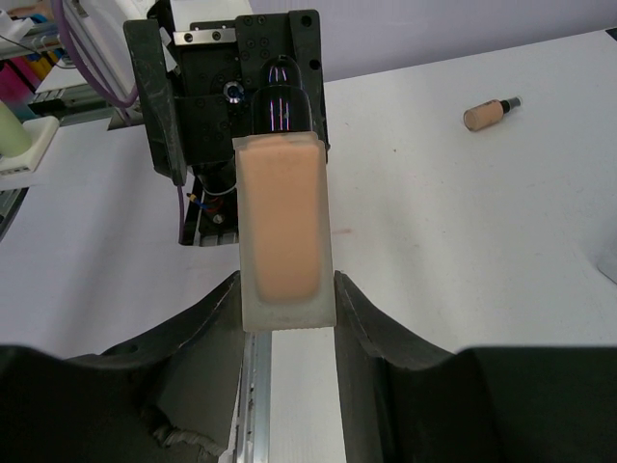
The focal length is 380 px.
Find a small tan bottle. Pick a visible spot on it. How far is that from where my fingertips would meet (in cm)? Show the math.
Where the fingertips would meet: pixel (292, 279), depth ≈ 14.9 cm
Small tan bottle: pixel (478, 118), depth ≈ 61.5 cm
Ahead = object depth − fingertip depth = 61.5 − 14.9 = 46.6 cm
Right of the fingertips ≈ 28.5 cm
Down from the fingertips ≈ -21.2 cm
Total distance = √(ahead² + right² + down²) = √(46.6² + 28.5² + (-21.2)²) = 58.6 cm
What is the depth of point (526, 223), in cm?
50.9
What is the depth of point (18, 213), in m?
0.740
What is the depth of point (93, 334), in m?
0.534
